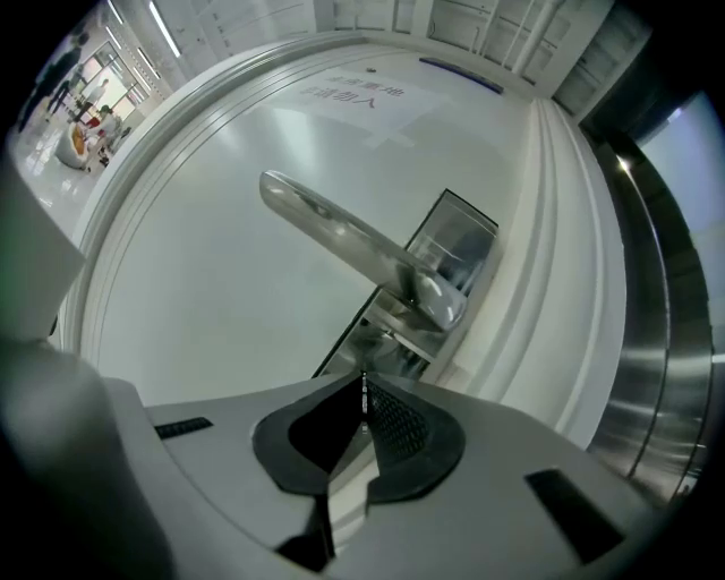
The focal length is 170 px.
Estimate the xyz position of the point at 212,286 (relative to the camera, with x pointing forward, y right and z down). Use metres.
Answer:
(0.139, -0.154, -0.003)

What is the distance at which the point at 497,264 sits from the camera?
14.0cm

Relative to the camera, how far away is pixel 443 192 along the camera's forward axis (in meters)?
0.156

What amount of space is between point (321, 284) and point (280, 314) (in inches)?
1.70

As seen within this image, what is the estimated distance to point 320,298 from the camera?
0.450ft

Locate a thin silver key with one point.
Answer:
(364, 387)

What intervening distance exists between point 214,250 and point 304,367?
0.155 meters

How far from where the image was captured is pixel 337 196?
0.156 metres

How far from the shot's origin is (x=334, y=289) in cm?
13.8

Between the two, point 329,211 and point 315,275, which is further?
point 315,275

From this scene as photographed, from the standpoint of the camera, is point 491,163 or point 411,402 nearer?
point 411,402

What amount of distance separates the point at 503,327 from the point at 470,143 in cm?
25.4

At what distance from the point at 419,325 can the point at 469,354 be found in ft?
0.153

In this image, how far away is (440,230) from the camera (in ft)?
0.471

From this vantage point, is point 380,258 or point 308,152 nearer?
point 380,258

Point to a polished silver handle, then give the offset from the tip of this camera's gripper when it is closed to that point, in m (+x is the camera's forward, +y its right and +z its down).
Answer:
(340, 232), offset (-0.031, -0.004, -0.079)

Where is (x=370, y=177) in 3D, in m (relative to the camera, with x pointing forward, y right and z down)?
(0.160, 0.007, -0.118)

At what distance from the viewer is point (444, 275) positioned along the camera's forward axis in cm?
13.5

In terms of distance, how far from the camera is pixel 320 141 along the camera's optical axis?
174 mm
